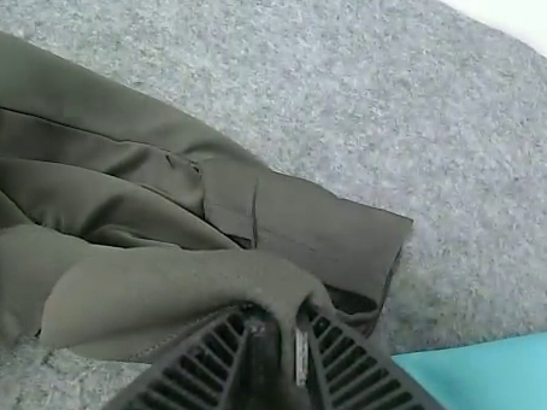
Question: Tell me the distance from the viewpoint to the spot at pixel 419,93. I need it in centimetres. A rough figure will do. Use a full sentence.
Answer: The distance between the camera and the spot at pixel 419,93 comes out to 40 cm.

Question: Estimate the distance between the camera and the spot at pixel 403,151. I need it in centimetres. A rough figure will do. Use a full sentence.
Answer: The distance from the camera to the spot at pixel 403,151 is 37 cm.

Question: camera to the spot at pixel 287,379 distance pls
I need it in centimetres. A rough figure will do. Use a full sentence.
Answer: In camera coordinates, the spot at pixel 287,379 has a depth of 13 cm.

